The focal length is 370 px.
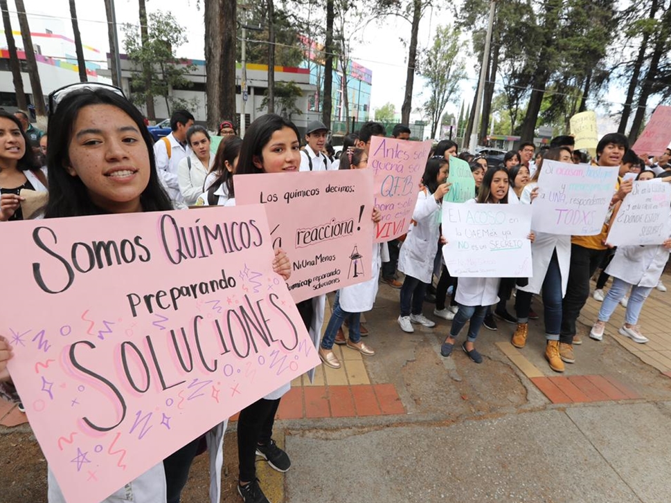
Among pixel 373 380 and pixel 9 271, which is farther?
pixel 373 380

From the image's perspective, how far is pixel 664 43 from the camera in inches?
655

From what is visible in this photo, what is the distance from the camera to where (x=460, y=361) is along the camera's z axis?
11.1ft

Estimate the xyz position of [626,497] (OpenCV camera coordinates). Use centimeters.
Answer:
(167, 141, 205)

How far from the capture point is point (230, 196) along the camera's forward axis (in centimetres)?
205

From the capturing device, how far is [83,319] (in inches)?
39.5

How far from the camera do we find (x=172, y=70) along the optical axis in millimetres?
26893

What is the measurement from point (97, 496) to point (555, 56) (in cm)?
2370

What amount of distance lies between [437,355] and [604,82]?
25732 millimetres

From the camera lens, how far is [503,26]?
64.1 feet

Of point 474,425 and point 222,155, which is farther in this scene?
point 222,155

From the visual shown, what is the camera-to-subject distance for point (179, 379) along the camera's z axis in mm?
1120

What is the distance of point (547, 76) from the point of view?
20.3m

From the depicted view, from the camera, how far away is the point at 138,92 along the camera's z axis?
94.9ft

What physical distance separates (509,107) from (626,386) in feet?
103

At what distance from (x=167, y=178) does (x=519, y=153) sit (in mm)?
5181

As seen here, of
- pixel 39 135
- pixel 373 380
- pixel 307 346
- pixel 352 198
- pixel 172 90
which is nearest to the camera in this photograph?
pixel 307 346

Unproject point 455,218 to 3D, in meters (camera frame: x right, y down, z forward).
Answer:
(1.05, -0.29, 3.21)

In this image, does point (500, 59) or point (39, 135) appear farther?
point (500, 59)

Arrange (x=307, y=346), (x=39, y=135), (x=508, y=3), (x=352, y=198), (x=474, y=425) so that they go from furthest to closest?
(x=508, y=3), (x=39, y=135), (x=474, y=425), (x=352, y=198), (x=307, y=346)

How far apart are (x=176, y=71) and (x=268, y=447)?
30.2 m

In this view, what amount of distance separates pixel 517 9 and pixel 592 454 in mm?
22978

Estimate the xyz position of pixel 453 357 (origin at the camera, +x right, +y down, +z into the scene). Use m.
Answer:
(1.11, 0.99, 3.43)
